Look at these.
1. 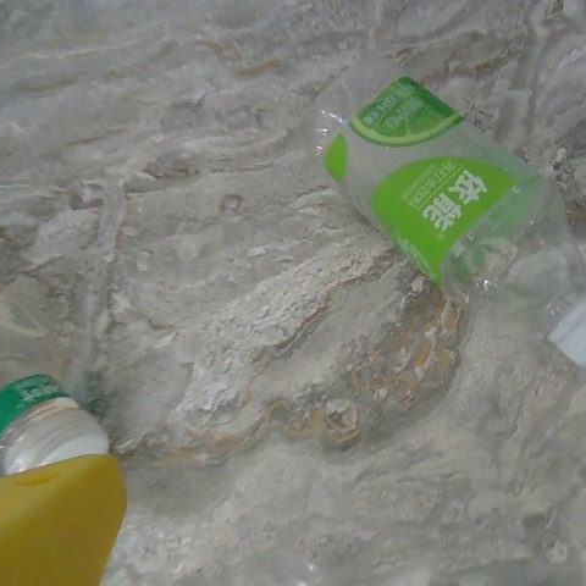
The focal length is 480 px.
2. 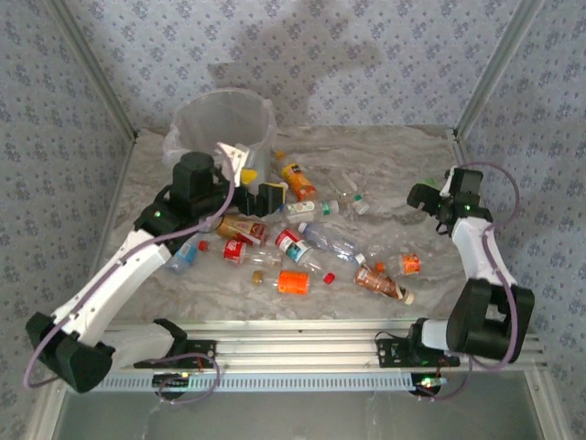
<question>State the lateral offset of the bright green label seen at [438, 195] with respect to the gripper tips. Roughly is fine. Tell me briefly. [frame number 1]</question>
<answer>About 3 cm to the right, I think.</answer>
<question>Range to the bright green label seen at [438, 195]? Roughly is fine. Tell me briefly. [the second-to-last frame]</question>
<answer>19 cm or so.</answer>
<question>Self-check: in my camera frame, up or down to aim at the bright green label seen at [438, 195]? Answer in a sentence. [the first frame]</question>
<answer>Nudge it up.</answer>
